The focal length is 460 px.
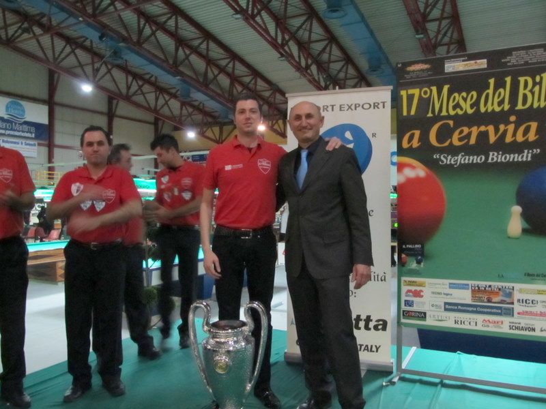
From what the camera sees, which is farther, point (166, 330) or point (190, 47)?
point (190, 47)

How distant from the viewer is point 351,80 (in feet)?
44.2

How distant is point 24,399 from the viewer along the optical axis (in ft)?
7.70

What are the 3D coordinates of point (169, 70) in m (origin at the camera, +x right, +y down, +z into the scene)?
(-2.74, -3.56, 12.27)

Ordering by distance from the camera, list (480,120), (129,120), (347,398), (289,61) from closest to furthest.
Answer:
(347,398) → (480,120) → (289,61) → (129,120)

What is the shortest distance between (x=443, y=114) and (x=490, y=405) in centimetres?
152

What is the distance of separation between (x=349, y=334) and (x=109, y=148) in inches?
63.2

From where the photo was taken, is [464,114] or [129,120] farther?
[129,120]

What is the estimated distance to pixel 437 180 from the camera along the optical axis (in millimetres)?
2535

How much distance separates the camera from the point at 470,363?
2.90m

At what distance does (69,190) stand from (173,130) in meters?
19.4

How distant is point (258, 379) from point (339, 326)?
599mm

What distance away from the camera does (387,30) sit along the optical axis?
9.84 m

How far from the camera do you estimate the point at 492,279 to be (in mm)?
2451

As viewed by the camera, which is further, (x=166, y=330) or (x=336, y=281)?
(x=166, y=330)

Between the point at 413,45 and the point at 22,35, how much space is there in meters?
10.0

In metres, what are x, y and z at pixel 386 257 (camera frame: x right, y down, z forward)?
(0.67, 0.31, 2.75)

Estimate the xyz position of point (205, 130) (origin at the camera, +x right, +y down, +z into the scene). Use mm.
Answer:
(-2720, -2997, 18719)

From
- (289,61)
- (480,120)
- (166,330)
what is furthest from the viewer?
(289,61)

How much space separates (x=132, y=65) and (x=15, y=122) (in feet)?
14.4

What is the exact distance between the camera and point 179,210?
10.2ft

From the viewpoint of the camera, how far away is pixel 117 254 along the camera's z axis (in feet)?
7.95

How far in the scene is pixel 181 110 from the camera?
56.0 ft
